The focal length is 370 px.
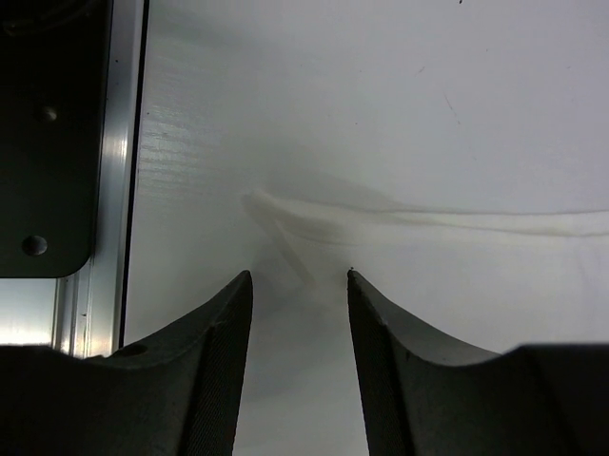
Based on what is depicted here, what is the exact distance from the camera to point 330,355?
173 mm

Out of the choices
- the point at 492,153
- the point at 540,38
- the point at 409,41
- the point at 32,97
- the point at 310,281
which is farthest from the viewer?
the point at 540,38

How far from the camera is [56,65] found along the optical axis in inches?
4.50

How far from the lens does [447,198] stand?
20.6 cm

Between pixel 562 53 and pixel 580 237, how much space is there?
13.1cm

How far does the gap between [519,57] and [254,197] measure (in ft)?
0.654

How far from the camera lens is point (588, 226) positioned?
274 millimetres

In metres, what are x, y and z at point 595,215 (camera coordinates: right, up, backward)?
(0.221, 0.010, -0.278)

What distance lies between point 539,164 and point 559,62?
7.6 centimetres

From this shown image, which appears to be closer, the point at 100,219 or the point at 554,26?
the point at 100,219

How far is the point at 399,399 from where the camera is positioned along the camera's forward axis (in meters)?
0.070

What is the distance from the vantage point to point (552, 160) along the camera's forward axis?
25.1 centimetres

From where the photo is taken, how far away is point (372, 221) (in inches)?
7.18

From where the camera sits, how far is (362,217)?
179 mm

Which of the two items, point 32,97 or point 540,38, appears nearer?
point 32,97

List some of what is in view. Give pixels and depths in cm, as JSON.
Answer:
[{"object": "metal strip", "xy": [105, 142], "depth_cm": 12.9}]

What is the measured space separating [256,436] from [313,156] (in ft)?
0.407

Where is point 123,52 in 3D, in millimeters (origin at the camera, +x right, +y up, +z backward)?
(-64, 63, -131)
